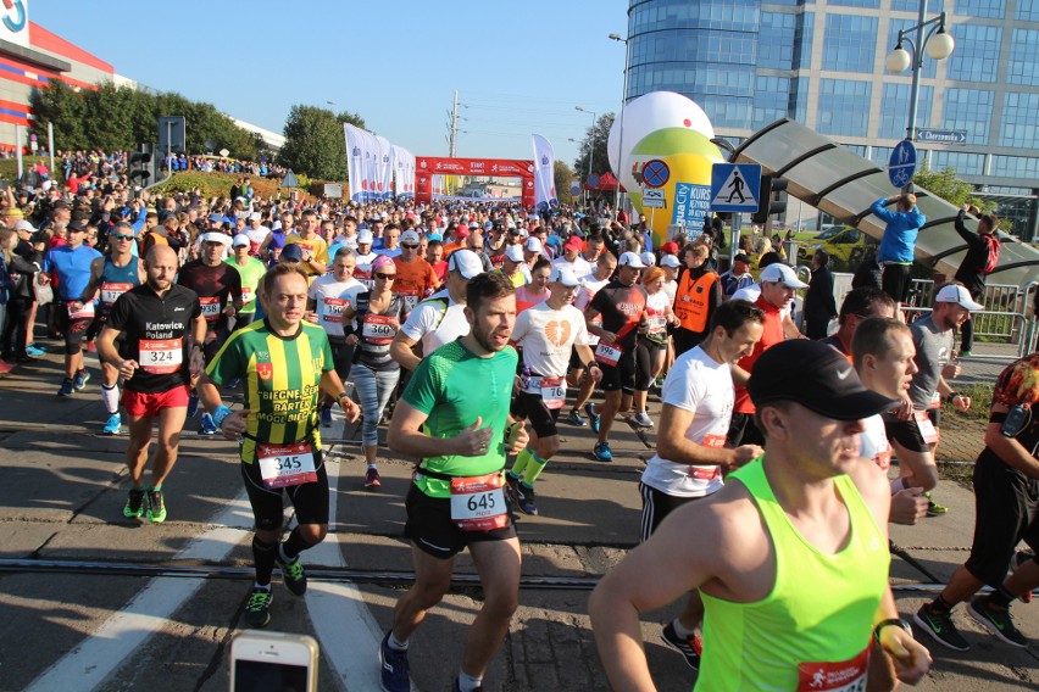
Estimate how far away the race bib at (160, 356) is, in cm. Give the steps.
Endpoints: (138, 356), (183, 356)
True size ≈ 32.8 cm
Size in the image = 183 - 138 = 45 px
Focal length ≈ 730 px
Distance = focal length × true size / size in the image = 730 × 32.8 / 45 = 532.1 cm
